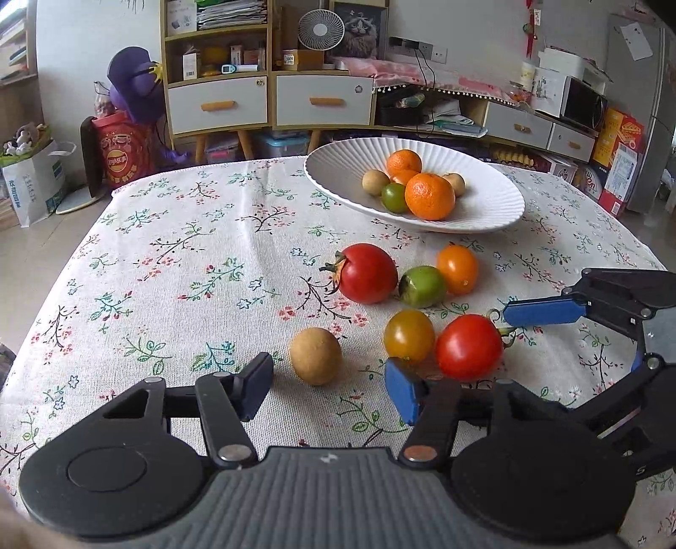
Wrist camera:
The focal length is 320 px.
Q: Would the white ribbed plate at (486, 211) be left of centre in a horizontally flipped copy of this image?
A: Yes
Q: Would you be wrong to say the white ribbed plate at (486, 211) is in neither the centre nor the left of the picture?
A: No
